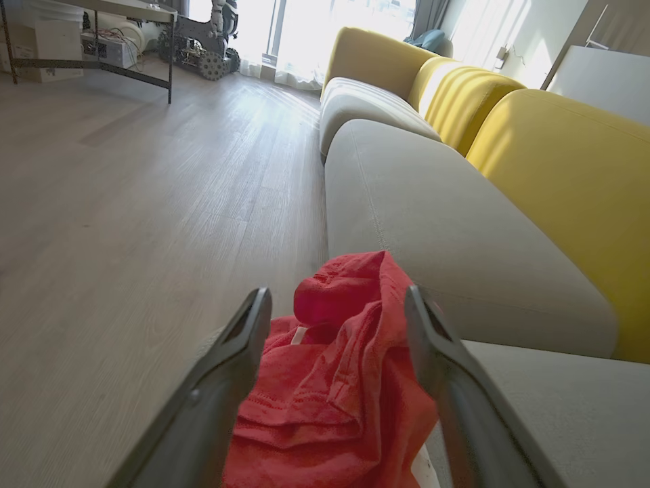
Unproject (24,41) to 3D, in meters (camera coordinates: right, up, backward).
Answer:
(-1.487, 1.002, -1.636)

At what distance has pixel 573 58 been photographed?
4.650ft

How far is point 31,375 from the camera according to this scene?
613 mm

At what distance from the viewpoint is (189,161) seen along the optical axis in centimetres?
147.7

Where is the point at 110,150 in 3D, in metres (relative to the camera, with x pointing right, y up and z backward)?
(-0.871, 0.377, -1.374)

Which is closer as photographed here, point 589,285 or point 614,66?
point 589,285

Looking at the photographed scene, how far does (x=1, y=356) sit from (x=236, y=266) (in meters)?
0.528

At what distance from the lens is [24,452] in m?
0.517

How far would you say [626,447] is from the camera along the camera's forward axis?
0.355 meters

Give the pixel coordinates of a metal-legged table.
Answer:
(135,12)

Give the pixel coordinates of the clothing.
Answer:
(336, 399)

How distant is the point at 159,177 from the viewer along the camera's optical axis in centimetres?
130.1

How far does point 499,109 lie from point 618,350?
3.302ft

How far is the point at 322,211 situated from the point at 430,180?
56.3cm

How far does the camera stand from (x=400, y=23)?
3.228 m

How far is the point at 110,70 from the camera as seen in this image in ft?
6.393

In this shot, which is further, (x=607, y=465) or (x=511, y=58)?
(x=511, y=58)

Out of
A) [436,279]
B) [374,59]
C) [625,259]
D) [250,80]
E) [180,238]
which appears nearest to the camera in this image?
[436,279]

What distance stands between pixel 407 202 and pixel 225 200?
0.762 metres
